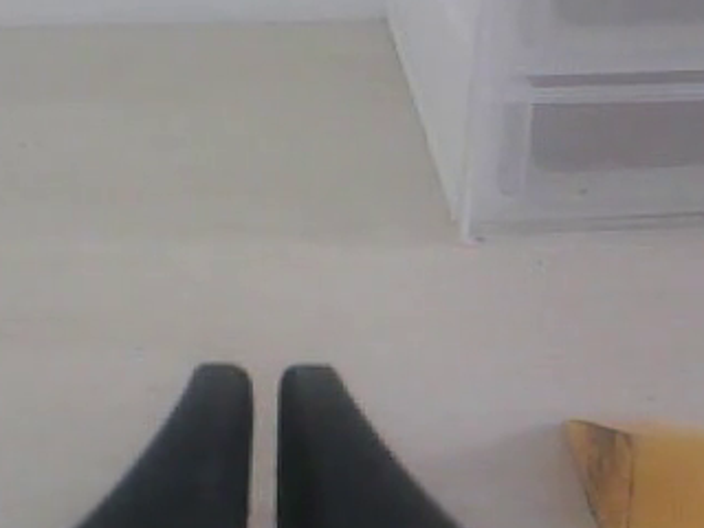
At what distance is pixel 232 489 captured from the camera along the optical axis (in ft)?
0.295

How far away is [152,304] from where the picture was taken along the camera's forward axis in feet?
1.451

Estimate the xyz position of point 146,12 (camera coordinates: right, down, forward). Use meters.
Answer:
(-0.125, -0.153, 0.643)

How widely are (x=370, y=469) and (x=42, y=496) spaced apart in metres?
0.293

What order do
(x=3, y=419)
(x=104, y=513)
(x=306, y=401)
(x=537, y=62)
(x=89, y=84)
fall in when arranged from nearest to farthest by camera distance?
(x=104, y=513) → (x=306, y=401) → (x=3, y=419) → (x=537, y=62) → (x=89, y=84)

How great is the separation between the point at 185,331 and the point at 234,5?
28.4 cm

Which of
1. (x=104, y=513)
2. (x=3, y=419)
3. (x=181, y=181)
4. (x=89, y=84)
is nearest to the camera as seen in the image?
(x=104, y=513)

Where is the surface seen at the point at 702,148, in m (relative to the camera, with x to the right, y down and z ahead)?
(0.152, -0.051, 0.482)

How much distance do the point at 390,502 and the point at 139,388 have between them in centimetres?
32.7

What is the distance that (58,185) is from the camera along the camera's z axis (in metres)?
0.512

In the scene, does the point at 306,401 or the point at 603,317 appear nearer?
the point at 306,401

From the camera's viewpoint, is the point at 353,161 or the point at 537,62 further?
the point at 353,161

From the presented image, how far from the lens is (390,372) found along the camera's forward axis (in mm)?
416

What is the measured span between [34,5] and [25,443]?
13.50 inches

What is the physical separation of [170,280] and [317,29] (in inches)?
10.26

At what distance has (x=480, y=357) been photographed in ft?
1.393

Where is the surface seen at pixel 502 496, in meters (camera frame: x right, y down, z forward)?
(0.049, 0.076, 0.369)

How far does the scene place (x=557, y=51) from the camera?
0.446 meters

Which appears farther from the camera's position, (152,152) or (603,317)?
(152,152)

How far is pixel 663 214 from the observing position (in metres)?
0.495

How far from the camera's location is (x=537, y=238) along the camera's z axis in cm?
48.8

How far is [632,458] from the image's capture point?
33.1 centimetres

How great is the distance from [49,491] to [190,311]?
0.334 feet
